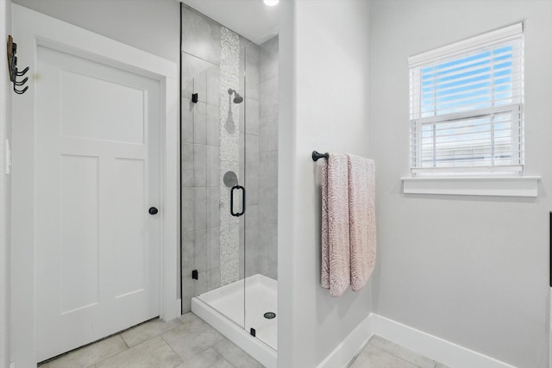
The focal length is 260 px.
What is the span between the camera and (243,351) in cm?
176

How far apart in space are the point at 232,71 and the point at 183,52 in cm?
51

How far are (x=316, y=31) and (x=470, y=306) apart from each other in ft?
5.95

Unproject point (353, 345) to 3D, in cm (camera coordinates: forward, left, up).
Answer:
(169, -50, -104)

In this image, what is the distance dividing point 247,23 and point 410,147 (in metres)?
1.85

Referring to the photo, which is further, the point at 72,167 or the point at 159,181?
the point at 159,181

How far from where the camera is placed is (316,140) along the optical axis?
4.62 feet

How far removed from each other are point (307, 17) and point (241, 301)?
197 centimetres

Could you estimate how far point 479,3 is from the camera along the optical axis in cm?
151

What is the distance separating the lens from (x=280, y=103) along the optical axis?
4.37 feet

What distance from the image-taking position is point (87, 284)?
5.97 ft

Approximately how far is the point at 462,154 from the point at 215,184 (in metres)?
1.75

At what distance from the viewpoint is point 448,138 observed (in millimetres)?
1663

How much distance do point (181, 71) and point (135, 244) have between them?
1.46m

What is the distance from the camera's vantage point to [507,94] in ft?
4.79

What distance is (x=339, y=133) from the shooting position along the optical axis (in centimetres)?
158

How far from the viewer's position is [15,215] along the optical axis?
4.77ft

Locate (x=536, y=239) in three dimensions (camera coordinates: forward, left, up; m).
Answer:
(1.37, -1.36, -0.29)

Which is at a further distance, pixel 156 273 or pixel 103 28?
pixel 156 273

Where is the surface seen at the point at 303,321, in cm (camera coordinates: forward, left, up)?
(132, -14, -69)

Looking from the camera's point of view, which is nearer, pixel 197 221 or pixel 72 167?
pixel 72 167
